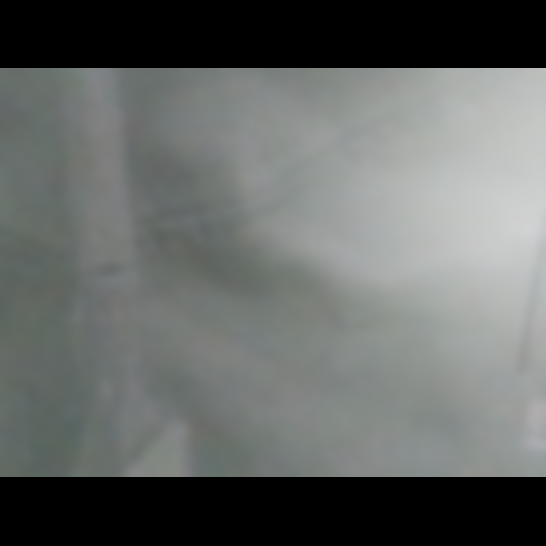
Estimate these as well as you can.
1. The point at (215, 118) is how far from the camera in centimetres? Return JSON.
{"estimate_cm": 12.9}
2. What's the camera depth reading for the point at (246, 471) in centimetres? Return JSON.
{"estimate_cm": 13.5}
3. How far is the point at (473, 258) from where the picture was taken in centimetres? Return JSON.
{"estimate_cm": 15.0}
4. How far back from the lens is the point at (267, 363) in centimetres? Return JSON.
{"estimate_cm": 13.8}
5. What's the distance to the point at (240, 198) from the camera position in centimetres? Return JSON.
{"estimate_cm": 13.4}
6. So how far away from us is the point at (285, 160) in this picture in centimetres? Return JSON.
{"estimate_cm": 13.6}
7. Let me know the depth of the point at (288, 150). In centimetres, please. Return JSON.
{"estimate_cm": 13.6}
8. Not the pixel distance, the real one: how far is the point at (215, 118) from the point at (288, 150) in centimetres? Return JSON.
{"estimate_cm": 1.5}
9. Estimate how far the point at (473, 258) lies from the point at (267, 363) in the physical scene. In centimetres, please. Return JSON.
{"estimate_cm": 4.4}
